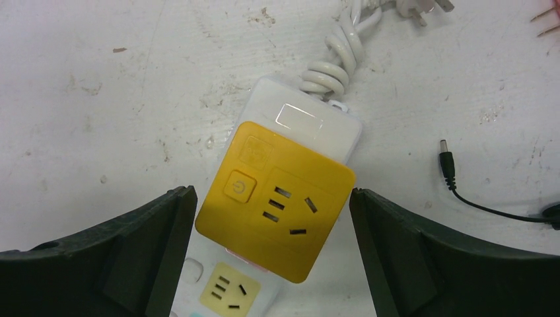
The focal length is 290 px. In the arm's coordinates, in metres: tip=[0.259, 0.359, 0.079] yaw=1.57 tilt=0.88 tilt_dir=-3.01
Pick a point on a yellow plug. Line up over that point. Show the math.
Yellow plug: pixel (280, 188)
Where the gripper would land: (272, 193)
Offset right in the picture ≈ 0.007 m
Offset up in the picture ≈ 0.004 m
Picture right, in the arm's axes = (cos(yaw), sin(yaw)) = (cos(1.57), sin(1.57)) = (0.001, 1.000)
Picture up, in the arm's axes = (-sin(yaw), cos(yaw)) = (-1.000, 0.001)
Move = offset right * picture right + offset up * picture up = 0.007 * (0.001, 1.000) + 0.004 * (-1.000, 0.001) = (-0.004, 0.007) m
Goal = tip + move = (0.259, 0.359) + (-0.004, 0.007) = (0.255, 0.366) m
Length of the move = sqrt((-0.004)^2 + 0.007^2) = 0.008 m
Lined up already (within 0.02 m)? 0.008 < 0.02, so yes
